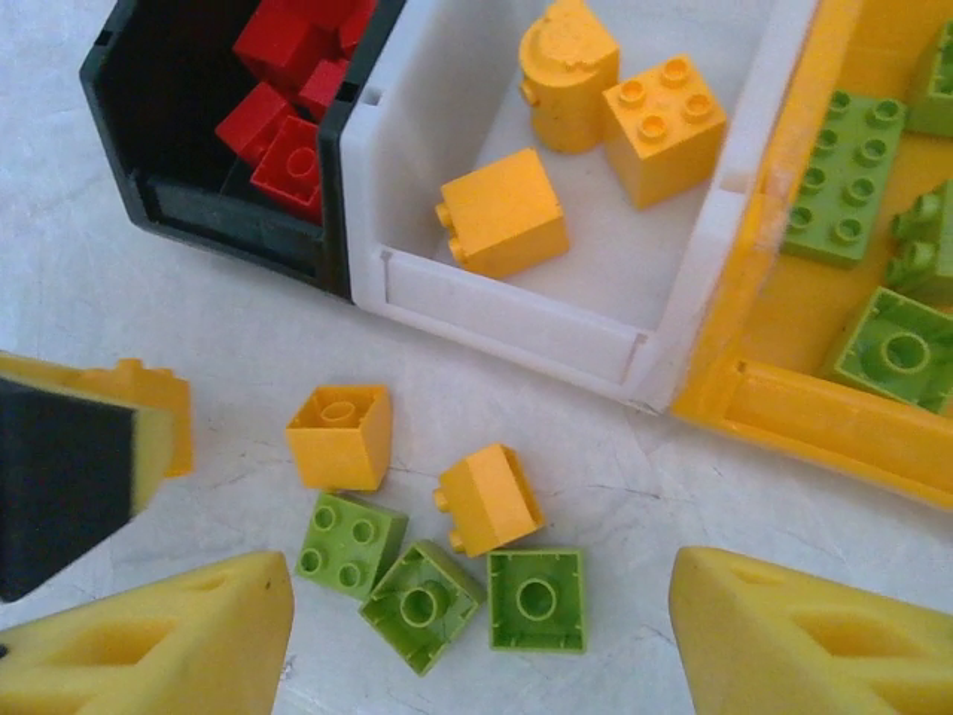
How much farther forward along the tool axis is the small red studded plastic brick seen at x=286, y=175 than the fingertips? 0.175 m.
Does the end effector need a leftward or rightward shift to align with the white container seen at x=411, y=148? Left.
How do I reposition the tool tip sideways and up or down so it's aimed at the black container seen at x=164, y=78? Left: 0.131 m, up: 0.071 m.
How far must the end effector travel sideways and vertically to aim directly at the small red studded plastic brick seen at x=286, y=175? Left: 0.076 m, up: 0.036 m.
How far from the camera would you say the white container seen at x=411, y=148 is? 0.203 m.
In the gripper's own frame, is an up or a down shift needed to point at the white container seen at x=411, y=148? Up.
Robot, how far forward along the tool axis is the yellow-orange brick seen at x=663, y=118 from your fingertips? 0.146 m.
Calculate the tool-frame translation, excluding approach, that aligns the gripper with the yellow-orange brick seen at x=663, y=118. Right: 0.063 m, up: 0.059 m.
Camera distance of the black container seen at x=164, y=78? 0.244 m.
